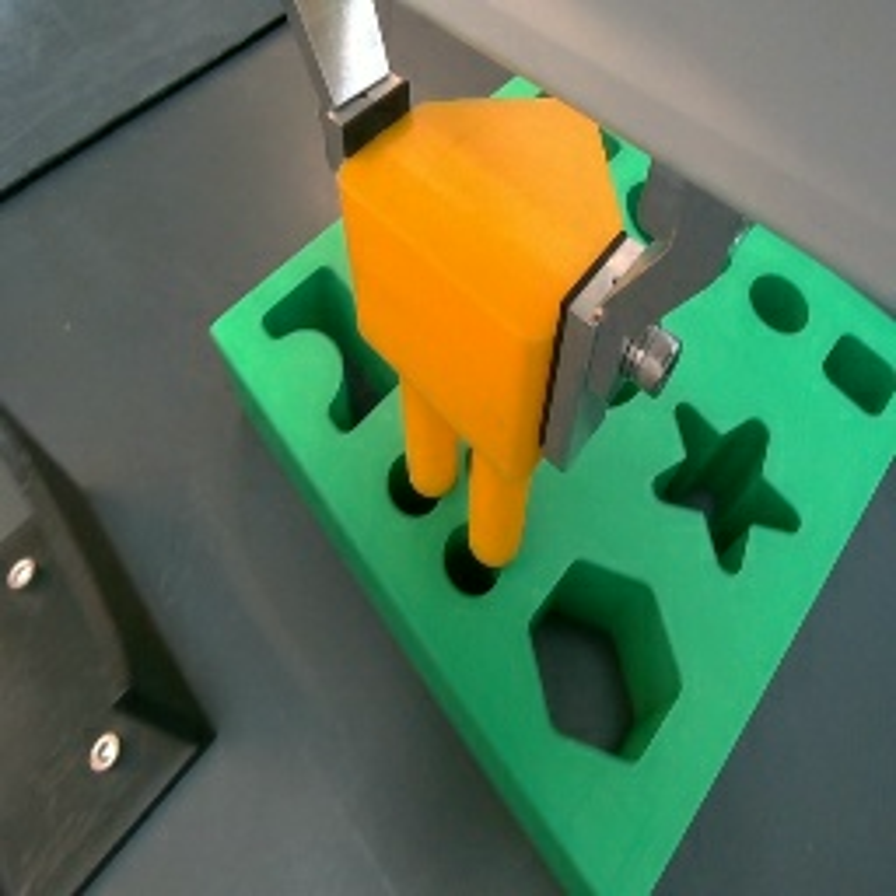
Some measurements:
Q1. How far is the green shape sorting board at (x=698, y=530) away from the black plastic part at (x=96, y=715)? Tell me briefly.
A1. About 24.6 centimetres apart.

